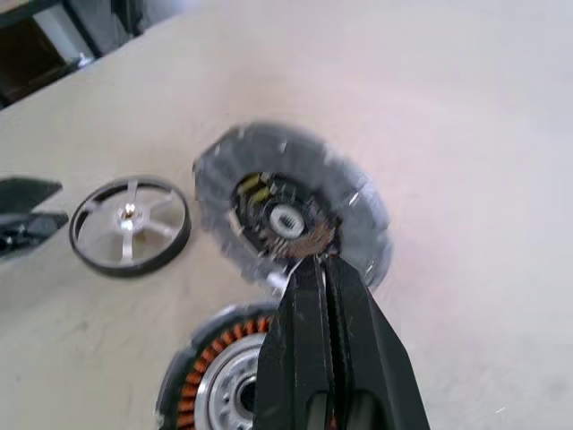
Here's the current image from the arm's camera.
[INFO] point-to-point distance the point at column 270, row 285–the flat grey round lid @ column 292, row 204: 4.9 centimetres
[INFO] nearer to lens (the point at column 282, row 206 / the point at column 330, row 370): The point at column 330, row 370
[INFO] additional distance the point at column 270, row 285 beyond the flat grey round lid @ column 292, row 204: 2.9 centimetres
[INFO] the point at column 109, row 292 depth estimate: 24.1 centimetres
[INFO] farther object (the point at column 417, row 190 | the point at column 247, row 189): The point at column 417, row 190
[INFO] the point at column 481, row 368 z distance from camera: 16.3 centimetres
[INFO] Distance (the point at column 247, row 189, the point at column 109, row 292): 15.3 centimetres
